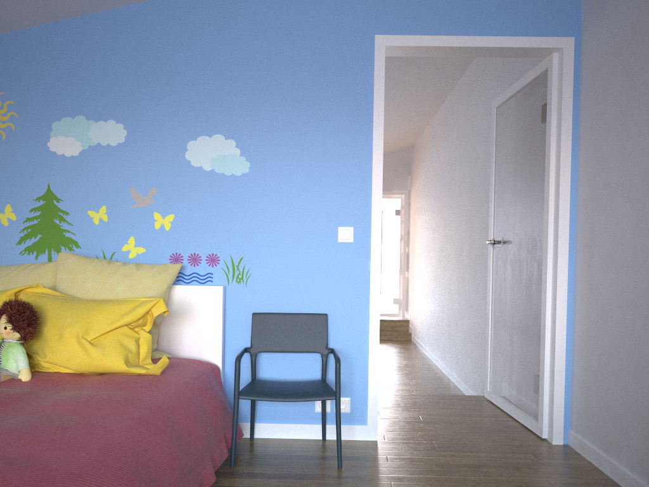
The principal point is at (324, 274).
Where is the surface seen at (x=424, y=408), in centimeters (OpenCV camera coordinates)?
(65, 87, 365)

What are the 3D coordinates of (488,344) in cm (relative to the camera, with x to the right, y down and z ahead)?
(114, 48, 389)

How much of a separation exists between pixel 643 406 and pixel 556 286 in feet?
2.72

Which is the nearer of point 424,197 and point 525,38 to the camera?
point 525,38

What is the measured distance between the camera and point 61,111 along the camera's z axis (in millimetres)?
2970

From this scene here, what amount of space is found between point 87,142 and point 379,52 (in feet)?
5.29

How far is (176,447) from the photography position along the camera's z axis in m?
1.90

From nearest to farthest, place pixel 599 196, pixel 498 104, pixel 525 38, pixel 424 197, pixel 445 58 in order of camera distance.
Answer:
pixel 599 196
pixel 525 38
pixel 498 104
pixel 445 58
pixel 424 197

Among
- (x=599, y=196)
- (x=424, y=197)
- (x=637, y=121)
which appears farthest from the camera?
(x=424, y=197)

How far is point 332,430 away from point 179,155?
1.67 metres

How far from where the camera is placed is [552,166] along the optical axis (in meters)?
2.99

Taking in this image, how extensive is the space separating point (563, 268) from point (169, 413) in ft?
6.88

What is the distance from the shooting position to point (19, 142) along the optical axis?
9.77 feet

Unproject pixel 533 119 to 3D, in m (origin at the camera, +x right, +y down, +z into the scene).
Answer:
(1.21, -0.89, 3.24)

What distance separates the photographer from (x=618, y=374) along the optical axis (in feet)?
8.11

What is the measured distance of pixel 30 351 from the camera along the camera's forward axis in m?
2.32

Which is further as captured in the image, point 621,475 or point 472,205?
point 472,205

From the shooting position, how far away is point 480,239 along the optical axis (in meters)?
4.84

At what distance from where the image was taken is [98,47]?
296 cm

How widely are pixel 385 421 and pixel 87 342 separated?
180 centimetres

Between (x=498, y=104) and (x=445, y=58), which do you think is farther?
(x=445, y=58)

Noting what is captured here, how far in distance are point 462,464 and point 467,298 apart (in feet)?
9.19

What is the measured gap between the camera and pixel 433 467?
8.54ft
